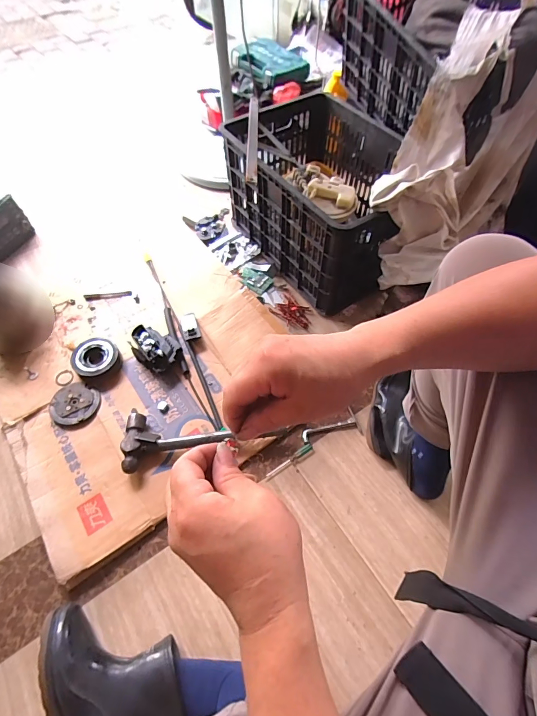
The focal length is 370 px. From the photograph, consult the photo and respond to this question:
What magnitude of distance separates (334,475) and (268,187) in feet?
2.204

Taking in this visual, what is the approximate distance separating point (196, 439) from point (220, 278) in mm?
450

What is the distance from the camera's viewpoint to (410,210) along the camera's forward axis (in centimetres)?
73.6

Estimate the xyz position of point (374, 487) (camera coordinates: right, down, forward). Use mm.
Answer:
(208, 255, 721)

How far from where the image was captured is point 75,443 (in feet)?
2.547

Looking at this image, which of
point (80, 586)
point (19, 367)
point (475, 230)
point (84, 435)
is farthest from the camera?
point (475, 230)

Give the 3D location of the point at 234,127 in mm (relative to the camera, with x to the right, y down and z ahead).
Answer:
(-88, -594, 943)

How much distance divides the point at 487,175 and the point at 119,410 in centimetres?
102.8

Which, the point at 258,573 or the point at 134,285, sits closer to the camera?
the point at 258,573

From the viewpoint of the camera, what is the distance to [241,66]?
1.316m

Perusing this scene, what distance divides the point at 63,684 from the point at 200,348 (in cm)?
62.3

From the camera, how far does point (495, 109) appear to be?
2.696 feet

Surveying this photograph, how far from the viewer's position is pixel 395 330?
0.288m

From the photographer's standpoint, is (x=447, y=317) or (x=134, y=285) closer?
(x=447, y=317)

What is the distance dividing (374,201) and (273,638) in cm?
71.2

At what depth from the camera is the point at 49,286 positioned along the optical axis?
102.3 cm

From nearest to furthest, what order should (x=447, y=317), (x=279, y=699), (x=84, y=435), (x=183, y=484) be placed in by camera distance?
(x=279, y=699) < (x=183, y=484) < (x=447, y=317) < (x=84, y=435)

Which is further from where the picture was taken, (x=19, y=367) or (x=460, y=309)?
(x=19, y=367)

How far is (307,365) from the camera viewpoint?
0.265 m

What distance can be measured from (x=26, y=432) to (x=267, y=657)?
780 millimetres

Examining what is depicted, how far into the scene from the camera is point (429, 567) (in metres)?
0.650

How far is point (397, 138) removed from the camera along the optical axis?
2.949ft

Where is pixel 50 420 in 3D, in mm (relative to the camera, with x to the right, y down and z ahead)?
(-478, 138, 803)
